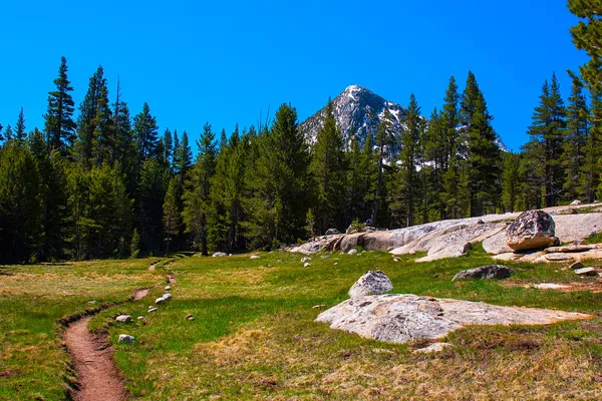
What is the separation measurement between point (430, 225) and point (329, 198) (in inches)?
1053

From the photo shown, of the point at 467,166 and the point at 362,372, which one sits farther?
the point at 467,166

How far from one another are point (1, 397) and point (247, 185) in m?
50.2

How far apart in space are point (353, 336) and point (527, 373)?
5456 millimetres

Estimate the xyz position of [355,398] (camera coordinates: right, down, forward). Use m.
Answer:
(1.22, 4.43, 8.92)

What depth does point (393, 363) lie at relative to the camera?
10.4 meters

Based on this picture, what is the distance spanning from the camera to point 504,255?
24219mm

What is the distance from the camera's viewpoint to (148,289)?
94.1 feet

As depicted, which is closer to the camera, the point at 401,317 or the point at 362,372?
the point at 362,372

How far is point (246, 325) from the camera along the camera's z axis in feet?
57.6

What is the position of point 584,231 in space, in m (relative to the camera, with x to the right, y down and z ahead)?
(17.77, 1.92, 25.02)

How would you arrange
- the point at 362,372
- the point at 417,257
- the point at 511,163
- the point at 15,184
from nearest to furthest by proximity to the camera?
the point at 362,372
the point at 417,257
the point at 15,184
the point at 511,163

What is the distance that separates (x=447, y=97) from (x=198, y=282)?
173 feet

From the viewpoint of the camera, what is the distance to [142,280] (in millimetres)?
33062

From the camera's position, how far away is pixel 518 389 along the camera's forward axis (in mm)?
8148

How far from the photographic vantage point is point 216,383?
11242 mm

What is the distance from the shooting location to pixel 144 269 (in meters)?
41.0

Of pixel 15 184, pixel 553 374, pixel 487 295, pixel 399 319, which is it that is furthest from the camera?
pixel 15 184

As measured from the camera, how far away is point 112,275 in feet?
116

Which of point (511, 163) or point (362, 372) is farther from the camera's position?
point (511, 163)

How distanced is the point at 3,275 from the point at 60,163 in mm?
37390

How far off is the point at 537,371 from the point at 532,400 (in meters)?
1.30

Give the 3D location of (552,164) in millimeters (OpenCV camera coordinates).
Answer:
(37213, -5274, 59094)
